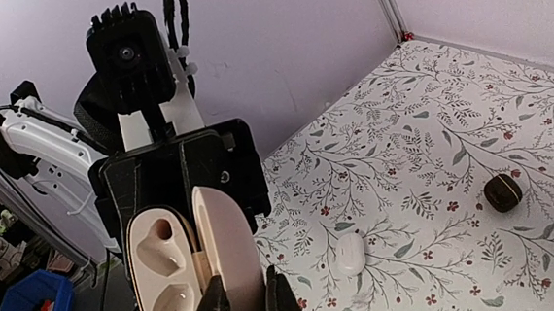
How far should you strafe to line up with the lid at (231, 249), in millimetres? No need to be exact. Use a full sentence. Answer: The sideways correction needed to align the end effector with the lid at (231, 249) is 5 mm left.
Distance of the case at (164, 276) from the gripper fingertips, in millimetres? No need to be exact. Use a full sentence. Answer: The separation between the fingertips and the case at (164, 276) measures 27 mm.
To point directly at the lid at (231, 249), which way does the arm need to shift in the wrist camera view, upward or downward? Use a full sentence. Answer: In my own camera frame, to point at the lid at (231, 249) I have to go up.
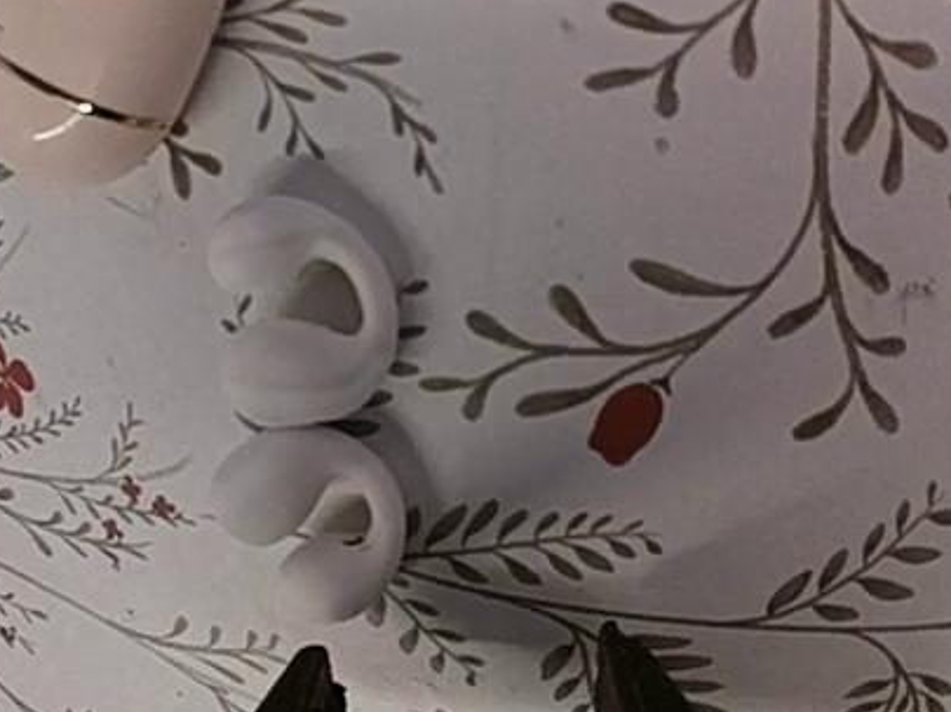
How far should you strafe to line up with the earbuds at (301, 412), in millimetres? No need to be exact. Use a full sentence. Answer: The sideways correction needed to align the end effector with the earbuds at (301, 412) is 20 mm left.
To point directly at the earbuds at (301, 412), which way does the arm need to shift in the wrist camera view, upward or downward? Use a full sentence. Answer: In my own camera frame, to point at the earbuds at (301, 412) I have to go up.
